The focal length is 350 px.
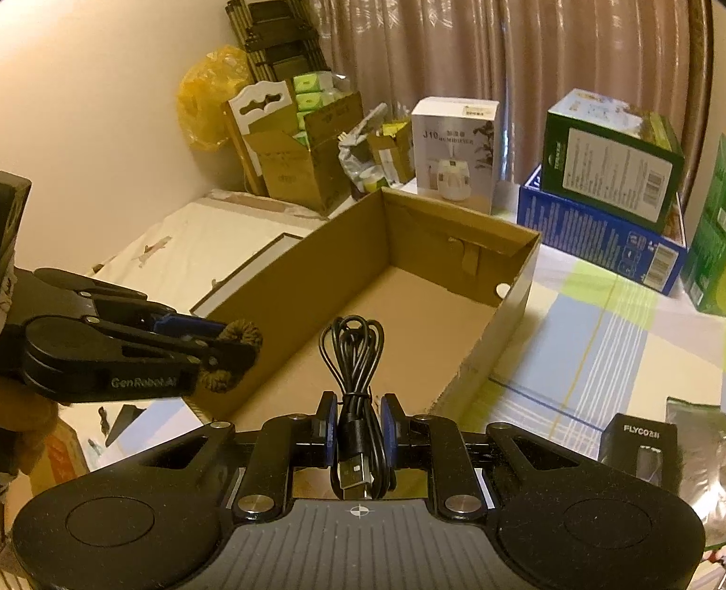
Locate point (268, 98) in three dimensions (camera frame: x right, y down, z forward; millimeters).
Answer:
(-405, -862, 1332)

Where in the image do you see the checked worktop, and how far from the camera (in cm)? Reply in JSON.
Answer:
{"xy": [596, 331], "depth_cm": 37.8}

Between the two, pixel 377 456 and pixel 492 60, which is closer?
pixel 377 456

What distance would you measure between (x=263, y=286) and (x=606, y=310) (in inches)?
17.03

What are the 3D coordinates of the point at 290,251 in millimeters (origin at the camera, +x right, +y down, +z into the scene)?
(-75, -45, 360)

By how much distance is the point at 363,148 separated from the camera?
3.776 feet

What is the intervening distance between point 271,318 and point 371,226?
17.6 cm

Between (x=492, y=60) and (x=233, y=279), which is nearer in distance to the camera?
(x=233, y=279)

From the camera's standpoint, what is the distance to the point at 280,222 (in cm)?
121.9

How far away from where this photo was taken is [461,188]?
1.860ft

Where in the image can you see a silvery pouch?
(705, 435)

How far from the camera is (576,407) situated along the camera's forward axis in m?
0.315

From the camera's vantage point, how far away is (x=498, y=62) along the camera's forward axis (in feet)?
3.683

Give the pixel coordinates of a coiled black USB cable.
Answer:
(355, 369)

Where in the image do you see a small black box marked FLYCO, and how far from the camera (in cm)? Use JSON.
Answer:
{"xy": [641, 447], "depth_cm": 22.6}

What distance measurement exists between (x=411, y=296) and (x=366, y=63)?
5.161 feet

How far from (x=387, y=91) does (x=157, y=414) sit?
67.40 inches

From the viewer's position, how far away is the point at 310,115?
1067 mm

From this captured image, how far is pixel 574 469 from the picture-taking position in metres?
0.059

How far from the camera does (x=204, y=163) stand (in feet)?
4.940

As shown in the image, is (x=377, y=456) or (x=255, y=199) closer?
(x=377, y=456)
